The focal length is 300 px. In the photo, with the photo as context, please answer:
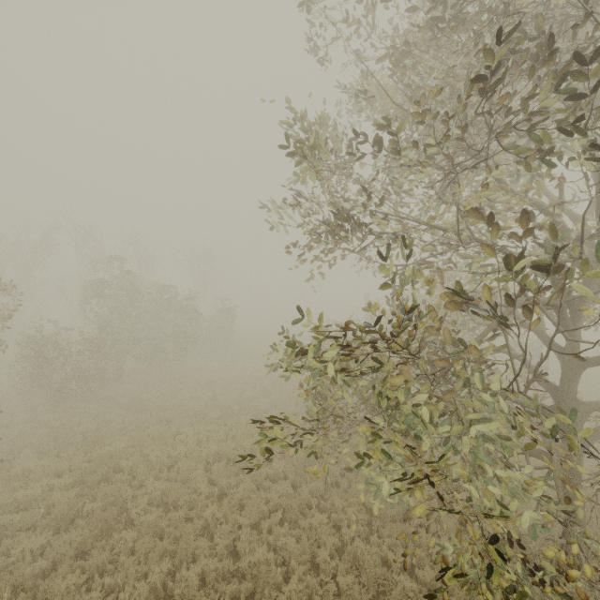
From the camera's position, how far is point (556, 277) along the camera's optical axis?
575cm

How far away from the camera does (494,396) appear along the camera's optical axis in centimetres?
393

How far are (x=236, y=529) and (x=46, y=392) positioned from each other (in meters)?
13.2

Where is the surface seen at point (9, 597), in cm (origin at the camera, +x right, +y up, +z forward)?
(-603, -619, 624)

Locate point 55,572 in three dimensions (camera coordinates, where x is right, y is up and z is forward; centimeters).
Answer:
(-564, -629, 693)

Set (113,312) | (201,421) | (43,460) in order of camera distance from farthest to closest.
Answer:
(113,312) > (201,421) > (43,460)

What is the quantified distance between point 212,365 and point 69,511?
46.8 ft

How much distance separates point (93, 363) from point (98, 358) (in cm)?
87

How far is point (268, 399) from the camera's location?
16.2 meters

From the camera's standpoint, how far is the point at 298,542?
8.11 m

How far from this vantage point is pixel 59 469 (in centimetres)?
1042

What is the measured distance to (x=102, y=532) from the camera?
798cm

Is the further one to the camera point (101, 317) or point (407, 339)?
point (101, 317)

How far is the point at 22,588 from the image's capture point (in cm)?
675

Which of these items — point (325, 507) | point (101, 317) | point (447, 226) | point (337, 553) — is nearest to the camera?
point (447, 226)

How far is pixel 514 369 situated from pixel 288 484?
7931 millimetres

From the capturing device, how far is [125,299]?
18.6 m

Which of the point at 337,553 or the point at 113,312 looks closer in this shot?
the point at 337,553

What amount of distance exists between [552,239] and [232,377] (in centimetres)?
1892

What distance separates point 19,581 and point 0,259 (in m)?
27.8

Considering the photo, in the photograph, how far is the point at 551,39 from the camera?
2.74 metres

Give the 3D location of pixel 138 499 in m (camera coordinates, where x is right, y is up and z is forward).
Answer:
(-4.91, -6.04, 9.10)
